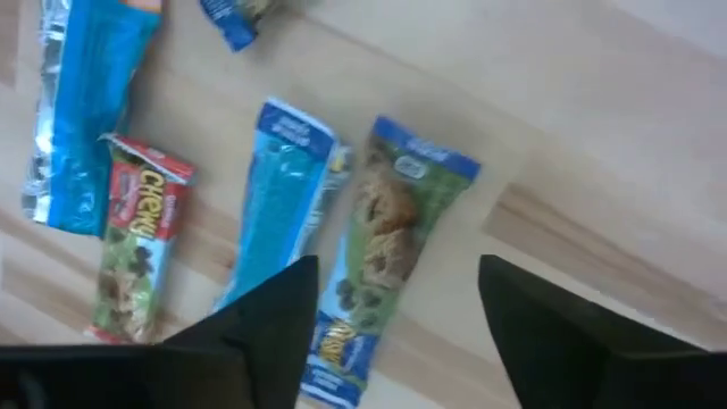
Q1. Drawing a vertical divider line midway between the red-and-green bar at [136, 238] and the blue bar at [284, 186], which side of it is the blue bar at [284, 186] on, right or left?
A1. right

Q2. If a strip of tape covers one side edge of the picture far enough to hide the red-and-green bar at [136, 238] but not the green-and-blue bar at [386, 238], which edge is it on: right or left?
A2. left

